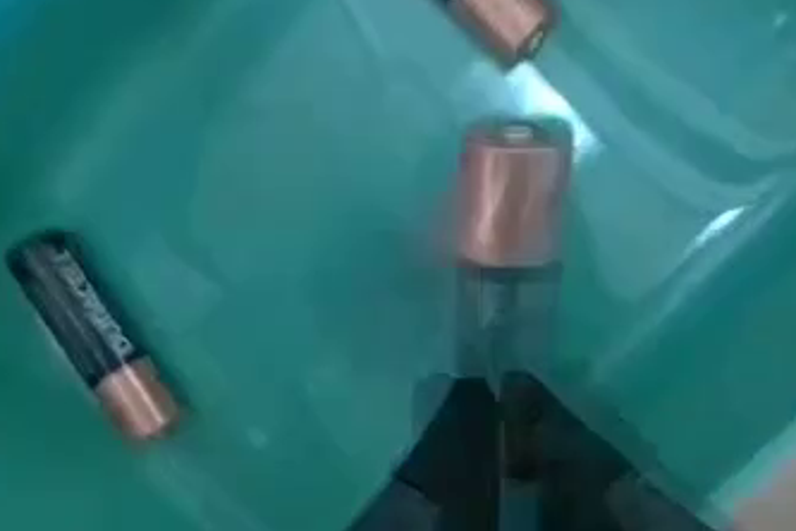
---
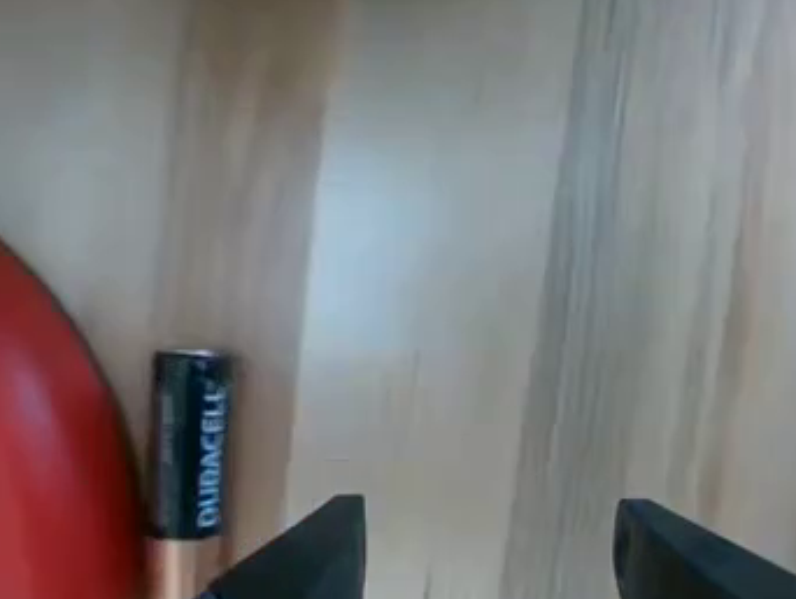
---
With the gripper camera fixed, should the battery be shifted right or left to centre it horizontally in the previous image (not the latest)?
right
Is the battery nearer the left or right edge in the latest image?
left
